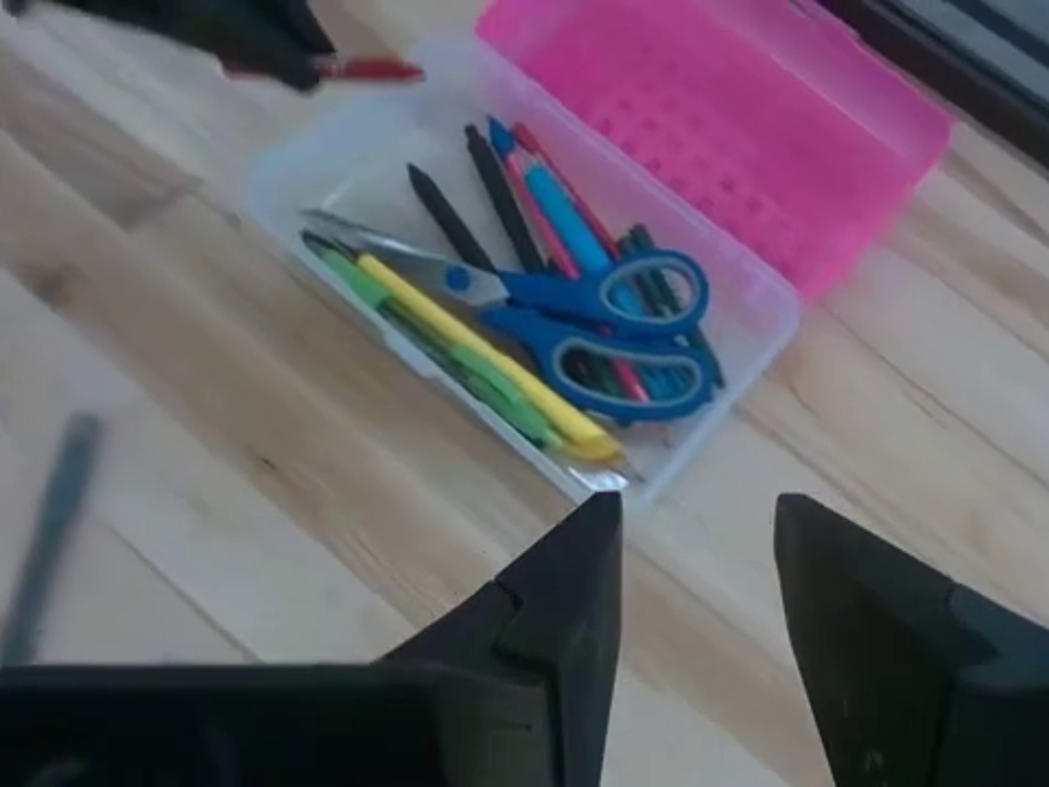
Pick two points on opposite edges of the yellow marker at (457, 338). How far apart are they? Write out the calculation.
True span ≈ 13.8 cm
Opposite edges: (358, 259), (609, 460)
Span in pixels = √((609 - 358)² + (460 - 259)²) = 322 px
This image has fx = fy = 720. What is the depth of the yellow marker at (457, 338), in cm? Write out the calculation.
Depth = focal length · true span / span in pixels = 720 · 13.8 / 322 = 30.9 cm
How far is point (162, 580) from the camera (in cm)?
26.8
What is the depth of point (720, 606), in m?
0.297
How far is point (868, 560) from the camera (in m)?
0.081
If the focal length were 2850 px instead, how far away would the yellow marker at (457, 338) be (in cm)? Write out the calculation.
Depth = focal length · true span / span in pixels = 2850 · 13.8 / 322 = 122.1 cm
